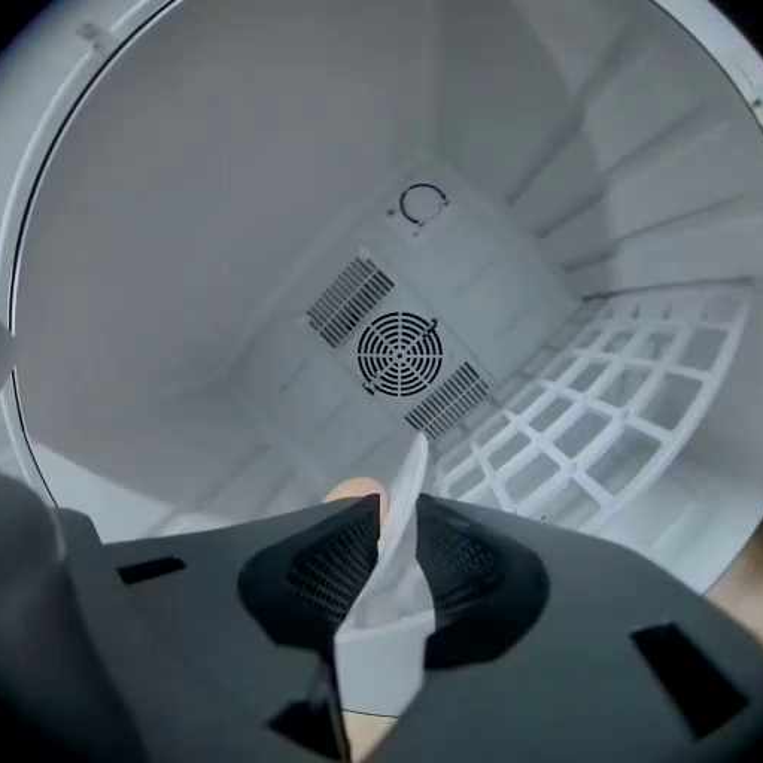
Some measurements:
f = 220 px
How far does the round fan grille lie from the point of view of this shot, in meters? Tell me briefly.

Relative to the camera, the round fan grille sits at a depth of 0.214 meters.

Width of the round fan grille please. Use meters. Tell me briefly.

A gripper closing on the round fan grille needs an opening of about 0.084 meters.

